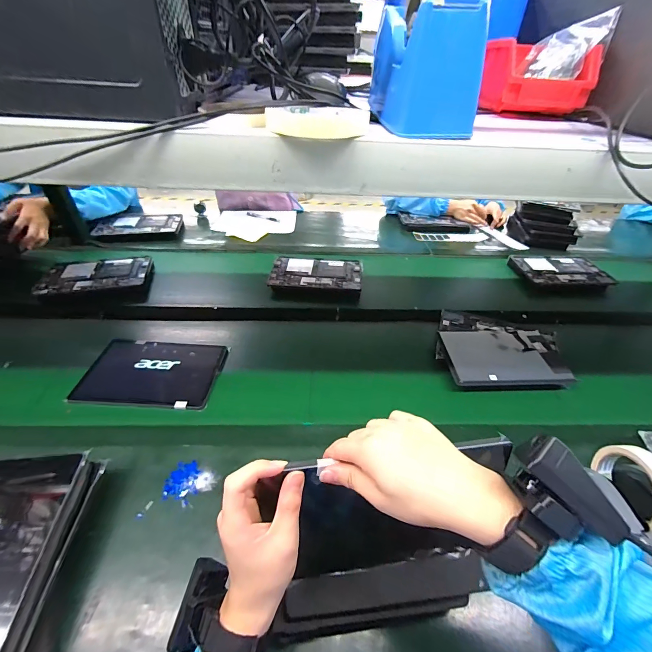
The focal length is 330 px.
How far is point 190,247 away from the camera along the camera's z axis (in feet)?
3.72

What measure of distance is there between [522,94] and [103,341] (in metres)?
0.91

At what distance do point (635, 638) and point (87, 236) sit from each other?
138.4 cm

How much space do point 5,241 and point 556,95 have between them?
1.26m

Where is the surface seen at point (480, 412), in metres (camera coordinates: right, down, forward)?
(0.301, 0.167, 0.633)

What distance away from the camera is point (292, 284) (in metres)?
0.91

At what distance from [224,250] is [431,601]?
3.431 feet

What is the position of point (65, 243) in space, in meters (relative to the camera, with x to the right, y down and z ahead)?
(-0.784, -0.247, 1.030)

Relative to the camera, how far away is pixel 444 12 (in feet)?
0.84

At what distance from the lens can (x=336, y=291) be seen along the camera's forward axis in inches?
35.33

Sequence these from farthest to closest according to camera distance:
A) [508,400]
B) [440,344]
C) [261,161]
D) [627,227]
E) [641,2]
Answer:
[627,227] → [440,344] → [508,400] → [641,2] → [261,161]

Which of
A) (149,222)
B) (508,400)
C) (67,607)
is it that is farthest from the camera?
(149,222)

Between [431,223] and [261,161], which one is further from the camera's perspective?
[431,223]

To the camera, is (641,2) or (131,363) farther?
(131,363)

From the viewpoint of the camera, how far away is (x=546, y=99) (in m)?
0.41

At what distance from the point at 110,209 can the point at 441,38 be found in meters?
1.24

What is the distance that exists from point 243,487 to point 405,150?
329 millimetres

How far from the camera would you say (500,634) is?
1.285ft

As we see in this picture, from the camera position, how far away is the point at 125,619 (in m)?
0.40

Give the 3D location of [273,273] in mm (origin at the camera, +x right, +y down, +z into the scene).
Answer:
(-146, -147, 943)

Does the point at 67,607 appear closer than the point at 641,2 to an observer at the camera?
No

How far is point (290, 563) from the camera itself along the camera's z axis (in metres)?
0.28

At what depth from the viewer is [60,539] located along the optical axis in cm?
41.4
